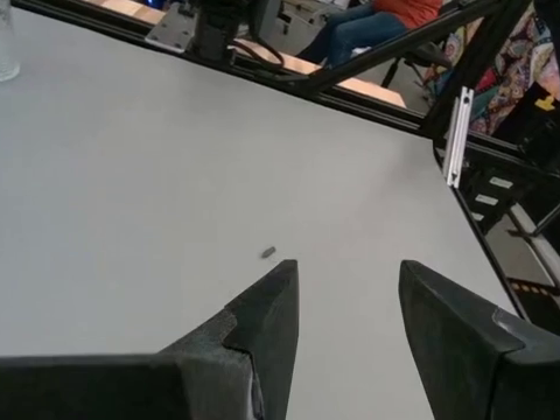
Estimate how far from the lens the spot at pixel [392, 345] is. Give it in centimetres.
The spot at pixel [392, 345] lies at roughly 29.6 cm from the camera.
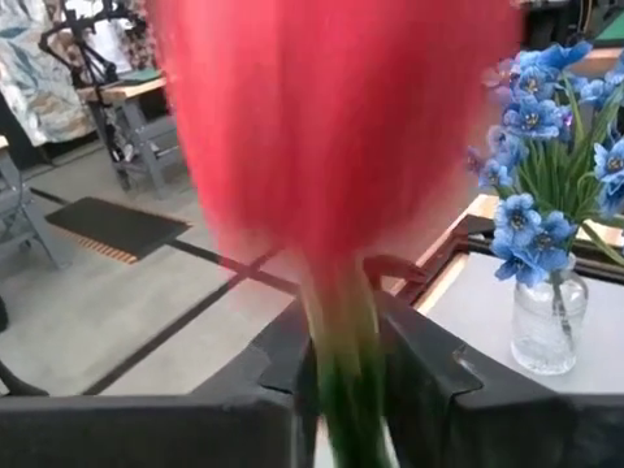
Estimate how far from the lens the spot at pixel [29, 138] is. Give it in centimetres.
The spot at pixel [29, 138] lies at roughly 442.5 cm from the camera.
